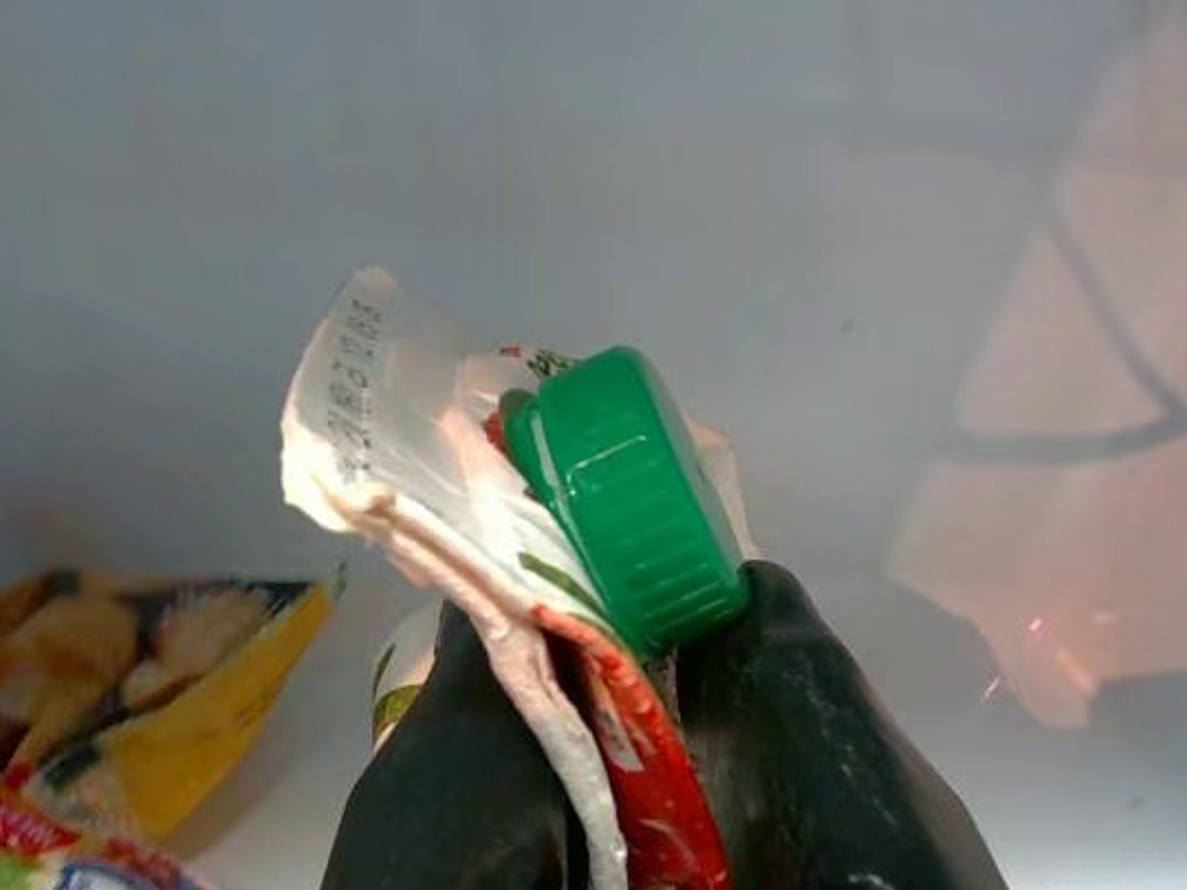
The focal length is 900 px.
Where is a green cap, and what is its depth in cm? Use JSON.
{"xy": [604, 446], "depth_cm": 7.5}
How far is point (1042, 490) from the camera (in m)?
0.216
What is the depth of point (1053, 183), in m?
0.188
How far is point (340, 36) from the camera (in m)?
0.166
